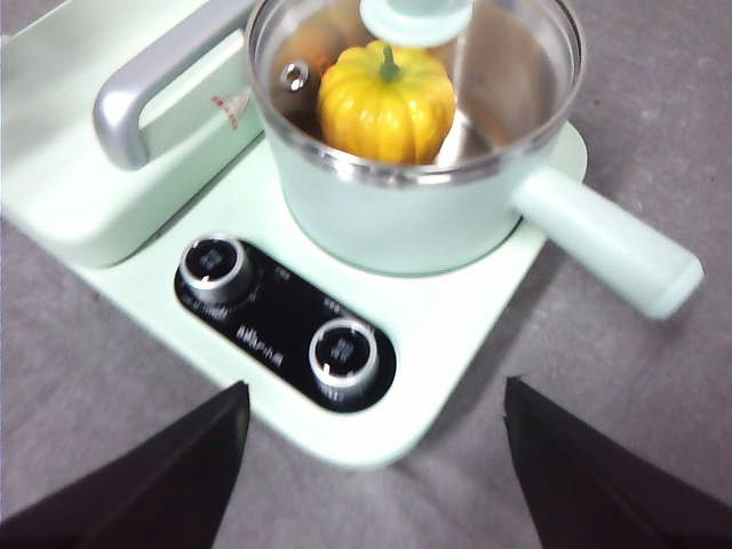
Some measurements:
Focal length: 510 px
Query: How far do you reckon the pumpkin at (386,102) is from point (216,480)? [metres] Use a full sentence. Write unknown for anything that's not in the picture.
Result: Going straight from the pumpkin at (386,102) to point (216,480) covers 0.225m.
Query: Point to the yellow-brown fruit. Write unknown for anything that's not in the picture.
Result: unknown
